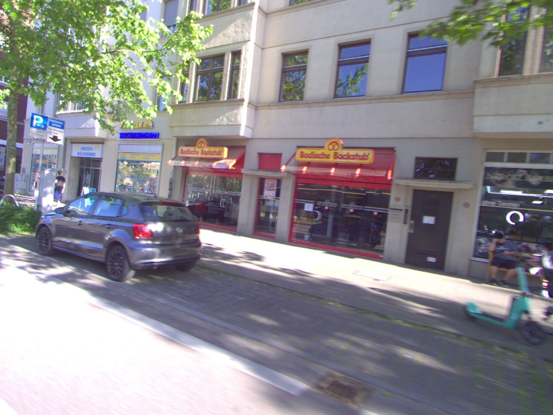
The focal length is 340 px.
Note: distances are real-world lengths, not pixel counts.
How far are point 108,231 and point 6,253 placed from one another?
296cm

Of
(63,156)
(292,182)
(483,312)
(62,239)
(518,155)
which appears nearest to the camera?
(483,312)

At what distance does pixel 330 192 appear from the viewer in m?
19.3

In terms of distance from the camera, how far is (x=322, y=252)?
1092 cm

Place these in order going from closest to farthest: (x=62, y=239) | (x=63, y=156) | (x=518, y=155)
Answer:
(x=62, y=239)
(x=518, y=155)
(x=63, y=156)

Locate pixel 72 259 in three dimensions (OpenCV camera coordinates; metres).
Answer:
(-4.24, 1.03, 7.09)

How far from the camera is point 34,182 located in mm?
19779

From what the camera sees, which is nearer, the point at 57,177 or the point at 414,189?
the point at 414,189

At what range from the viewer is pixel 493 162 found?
361 inches

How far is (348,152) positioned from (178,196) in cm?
836

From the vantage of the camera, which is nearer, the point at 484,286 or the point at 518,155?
the point at 484,286

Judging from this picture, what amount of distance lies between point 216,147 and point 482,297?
11.0m

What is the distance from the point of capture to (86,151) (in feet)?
64.4

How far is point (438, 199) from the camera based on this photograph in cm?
992

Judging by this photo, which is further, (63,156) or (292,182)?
(63,156)

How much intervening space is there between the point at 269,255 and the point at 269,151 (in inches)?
182

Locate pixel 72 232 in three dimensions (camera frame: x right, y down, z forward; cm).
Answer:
(-383, 45, 642)

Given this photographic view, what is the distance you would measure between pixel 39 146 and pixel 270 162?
59.7 ft

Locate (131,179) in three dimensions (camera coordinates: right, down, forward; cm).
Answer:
(-721, -134, 1710)

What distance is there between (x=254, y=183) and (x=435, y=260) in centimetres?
689

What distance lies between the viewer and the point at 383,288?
277 inches

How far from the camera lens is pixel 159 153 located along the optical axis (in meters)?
16.2

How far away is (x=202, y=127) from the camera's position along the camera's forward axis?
13.9 meters
